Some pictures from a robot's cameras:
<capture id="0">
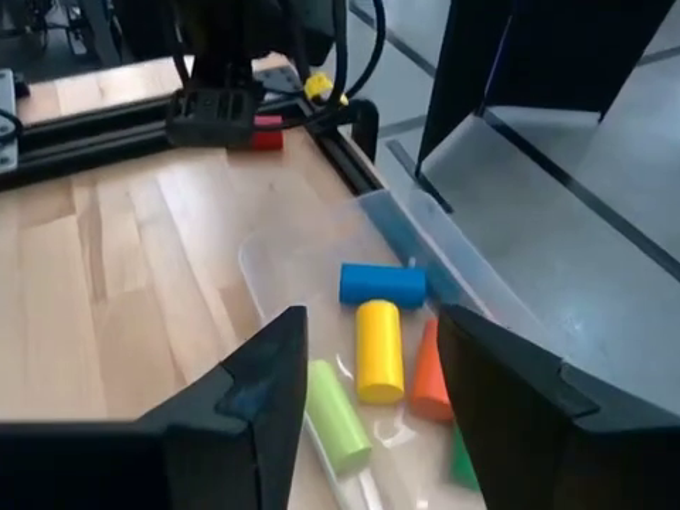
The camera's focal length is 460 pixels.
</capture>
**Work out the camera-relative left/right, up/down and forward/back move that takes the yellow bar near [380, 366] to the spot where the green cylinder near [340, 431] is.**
Left: 2.5 centimeters; down: 3.1 centimeters; back: 2.5 centimeters.

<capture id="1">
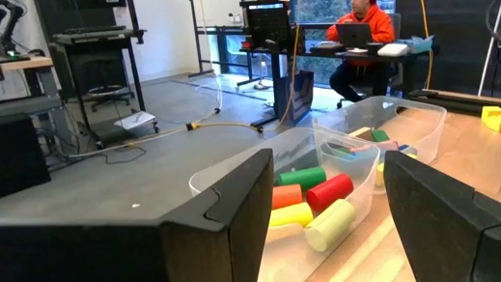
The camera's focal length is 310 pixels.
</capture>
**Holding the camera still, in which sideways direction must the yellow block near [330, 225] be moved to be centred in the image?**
Left.

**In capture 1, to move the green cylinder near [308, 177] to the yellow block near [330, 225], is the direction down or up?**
Down.

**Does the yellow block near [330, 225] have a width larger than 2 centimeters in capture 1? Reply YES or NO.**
YES.

